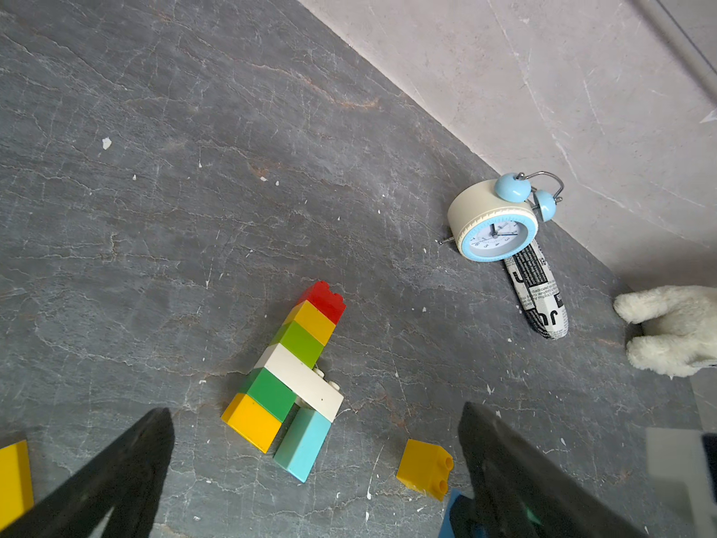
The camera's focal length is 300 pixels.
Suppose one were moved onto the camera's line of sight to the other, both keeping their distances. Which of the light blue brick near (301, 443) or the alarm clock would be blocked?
the alarm clock
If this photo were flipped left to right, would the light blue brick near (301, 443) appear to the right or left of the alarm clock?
right
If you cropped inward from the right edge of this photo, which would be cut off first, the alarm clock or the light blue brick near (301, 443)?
the alarm clock
